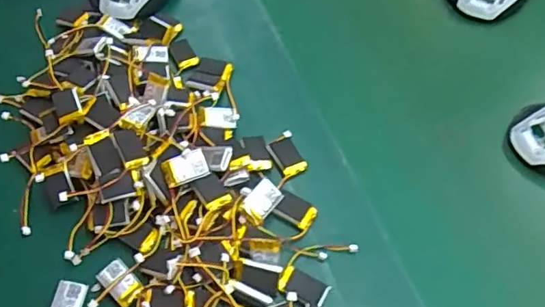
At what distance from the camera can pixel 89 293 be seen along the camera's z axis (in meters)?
0.370

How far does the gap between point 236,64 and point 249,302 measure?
23.3 cm

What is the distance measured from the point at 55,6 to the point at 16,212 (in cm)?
24.7

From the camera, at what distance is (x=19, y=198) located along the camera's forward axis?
41.0cm

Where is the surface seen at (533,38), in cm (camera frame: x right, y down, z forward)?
(25.0, -11.5, 57.8)

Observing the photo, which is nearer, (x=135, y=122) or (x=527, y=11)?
(x=135, y=122)

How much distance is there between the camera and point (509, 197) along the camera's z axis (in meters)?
0.463

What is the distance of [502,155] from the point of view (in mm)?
481

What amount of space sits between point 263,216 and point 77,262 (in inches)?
5.53

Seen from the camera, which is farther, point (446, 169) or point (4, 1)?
point (4, 1)

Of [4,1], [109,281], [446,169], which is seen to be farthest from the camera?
[4,1]

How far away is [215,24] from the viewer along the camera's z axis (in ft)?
1.802

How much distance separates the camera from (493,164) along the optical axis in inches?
18.71

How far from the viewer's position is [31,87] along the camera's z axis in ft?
1.480

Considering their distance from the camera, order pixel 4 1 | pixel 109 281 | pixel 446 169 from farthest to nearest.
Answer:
1. pixel 4 1
2. pixel 446 169
3. pixel 109 281

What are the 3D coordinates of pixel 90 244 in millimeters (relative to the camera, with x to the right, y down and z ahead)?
(-135, 67, 389)

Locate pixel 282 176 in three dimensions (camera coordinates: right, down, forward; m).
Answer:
(0.005, 0.018, 0.440)

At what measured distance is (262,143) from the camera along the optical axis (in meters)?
0.450

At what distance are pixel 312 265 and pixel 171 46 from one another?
0.252 metres

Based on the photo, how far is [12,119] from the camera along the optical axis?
17.40 inches

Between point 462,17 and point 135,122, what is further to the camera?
point 462,17

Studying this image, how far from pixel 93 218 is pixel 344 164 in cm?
20.5
